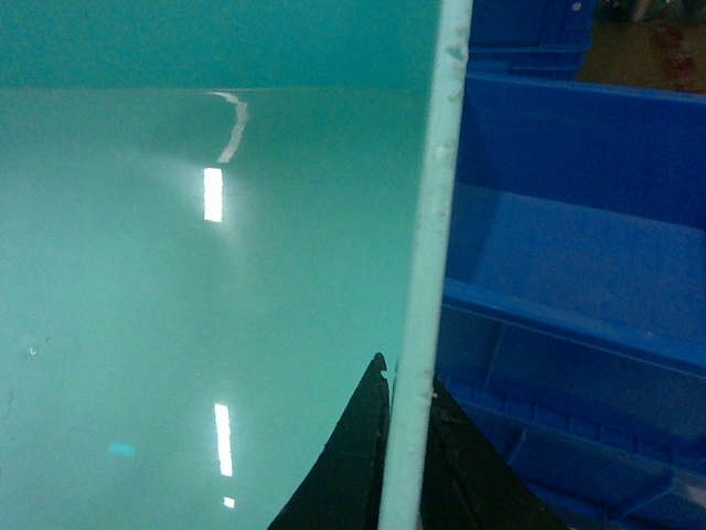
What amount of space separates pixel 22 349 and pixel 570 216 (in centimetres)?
62.1

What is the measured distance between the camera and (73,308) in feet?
0.558

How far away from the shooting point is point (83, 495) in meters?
0.156

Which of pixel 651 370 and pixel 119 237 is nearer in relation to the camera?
pixel 119 237

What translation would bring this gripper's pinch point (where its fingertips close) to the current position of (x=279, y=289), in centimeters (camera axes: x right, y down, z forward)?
(-3.7, -1.7, 5.4)

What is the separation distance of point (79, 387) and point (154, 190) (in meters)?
0.079

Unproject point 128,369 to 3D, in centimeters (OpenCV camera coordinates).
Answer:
(-8.5, 3.5, 16.2)

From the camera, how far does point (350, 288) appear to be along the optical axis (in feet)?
0.490

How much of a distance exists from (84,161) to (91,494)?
127 millimetres

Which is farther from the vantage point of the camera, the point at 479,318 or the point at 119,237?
the point at 479,318

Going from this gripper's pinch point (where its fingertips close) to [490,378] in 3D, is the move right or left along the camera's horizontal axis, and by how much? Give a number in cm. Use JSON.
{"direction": "right", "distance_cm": 11.5}

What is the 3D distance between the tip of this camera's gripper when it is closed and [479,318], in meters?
0.256

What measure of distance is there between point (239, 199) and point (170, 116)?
0.048 m

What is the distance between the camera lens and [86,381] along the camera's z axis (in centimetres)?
16.4

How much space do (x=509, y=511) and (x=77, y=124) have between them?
20.9cm

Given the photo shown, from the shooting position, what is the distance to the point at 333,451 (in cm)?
7.1

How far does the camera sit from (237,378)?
0.500 feet

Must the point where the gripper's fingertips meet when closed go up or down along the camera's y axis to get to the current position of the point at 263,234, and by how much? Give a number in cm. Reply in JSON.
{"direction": "up", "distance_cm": 3.7}

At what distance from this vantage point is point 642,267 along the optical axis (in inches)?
21.85

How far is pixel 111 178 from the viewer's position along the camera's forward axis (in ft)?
0.577

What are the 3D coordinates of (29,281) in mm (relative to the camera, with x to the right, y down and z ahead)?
(-132, 3, 175)

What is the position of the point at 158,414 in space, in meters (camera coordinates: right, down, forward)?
(-0.072, 0.050, 0.156)

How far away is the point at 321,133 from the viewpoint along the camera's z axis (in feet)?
0.527

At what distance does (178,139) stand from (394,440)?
152 millimetres
